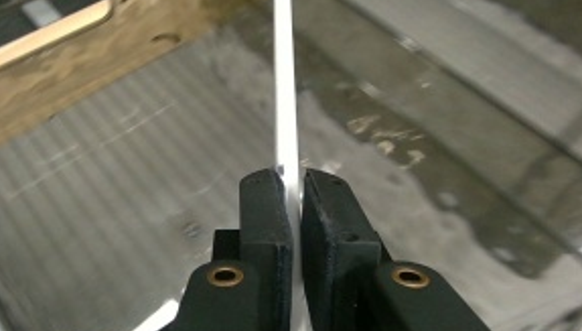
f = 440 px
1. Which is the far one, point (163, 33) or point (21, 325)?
point (163, 33)
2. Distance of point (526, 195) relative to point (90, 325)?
20.3 cm
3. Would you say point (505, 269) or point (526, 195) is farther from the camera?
point (505, 269)
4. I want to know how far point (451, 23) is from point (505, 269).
18.4 cm
